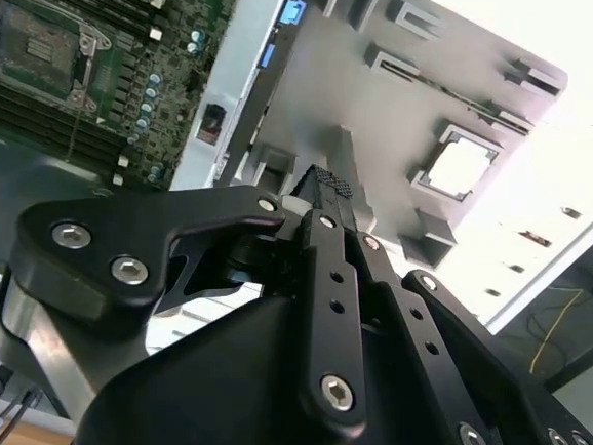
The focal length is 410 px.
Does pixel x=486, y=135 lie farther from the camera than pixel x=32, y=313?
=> yep
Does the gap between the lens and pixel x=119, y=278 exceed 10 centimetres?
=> nope
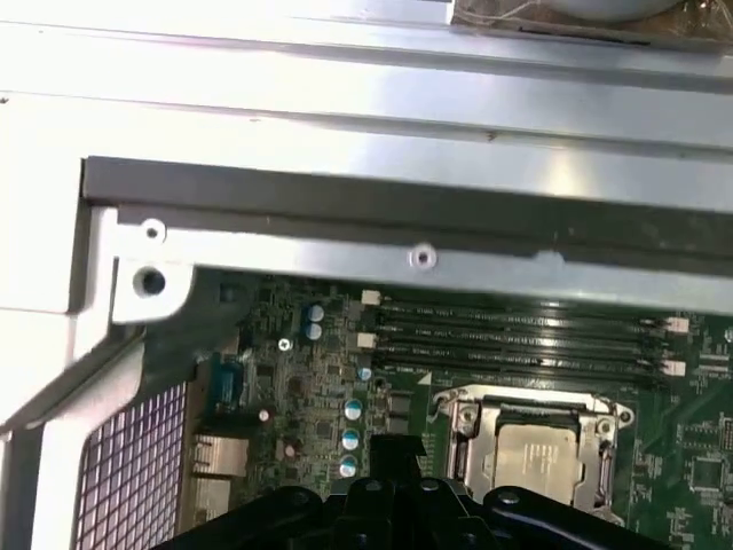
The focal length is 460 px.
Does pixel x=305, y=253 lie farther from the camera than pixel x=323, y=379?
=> nope
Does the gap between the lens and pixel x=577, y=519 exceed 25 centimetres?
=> nope
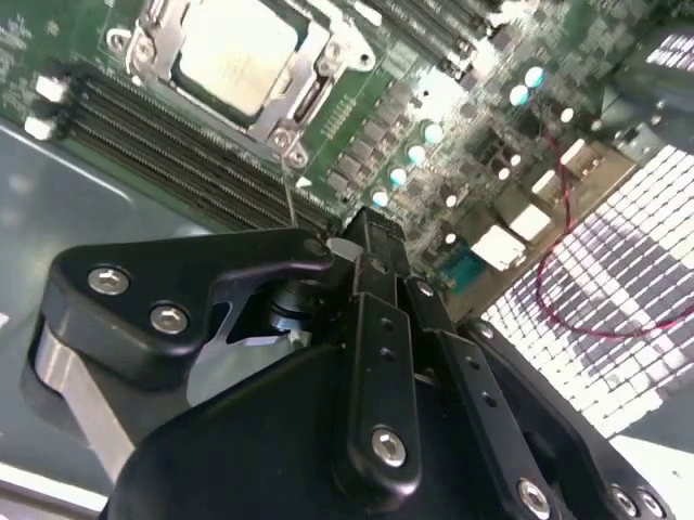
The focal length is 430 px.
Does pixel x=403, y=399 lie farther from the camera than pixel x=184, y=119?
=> nope
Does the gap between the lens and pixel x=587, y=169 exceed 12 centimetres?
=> yep
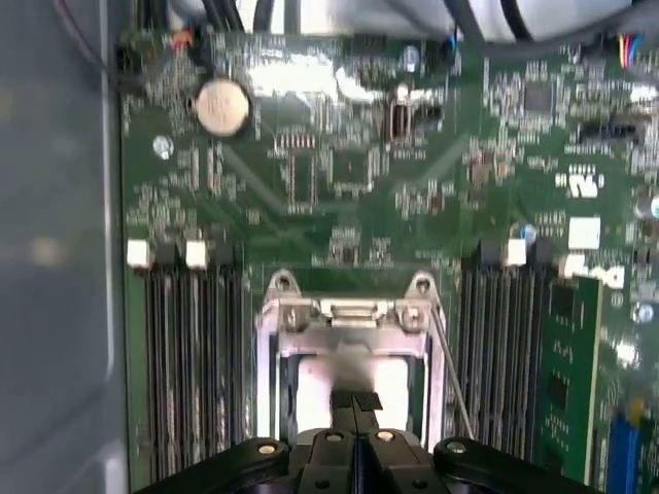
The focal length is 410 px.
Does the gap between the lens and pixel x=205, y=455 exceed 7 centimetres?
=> yep
